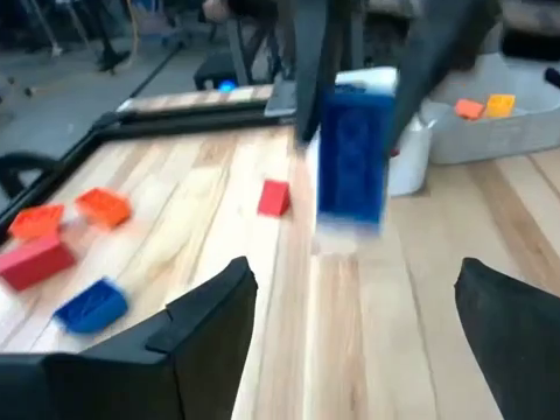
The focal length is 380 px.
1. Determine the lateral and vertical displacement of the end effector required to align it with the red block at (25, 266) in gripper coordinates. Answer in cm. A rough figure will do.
29 cm left, 11 cm down.
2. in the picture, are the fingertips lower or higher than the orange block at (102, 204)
Lower.
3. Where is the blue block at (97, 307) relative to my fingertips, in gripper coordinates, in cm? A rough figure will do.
20 cm left, 12 cm down, 17 cm forward.
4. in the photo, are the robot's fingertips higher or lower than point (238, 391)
Higher.
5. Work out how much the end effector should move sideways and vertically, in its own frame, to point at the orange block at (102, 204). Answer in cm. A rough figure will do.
26 cm left, 8 cm down.
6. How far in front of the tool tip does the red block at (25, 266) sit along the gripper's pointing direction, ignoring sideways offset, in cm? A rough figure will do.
22 cm.
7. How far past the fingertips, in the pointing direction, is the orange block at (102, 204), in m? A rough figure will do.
0.31 m.
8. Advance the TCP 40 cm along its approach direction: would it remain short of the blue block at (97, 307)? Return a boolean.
False
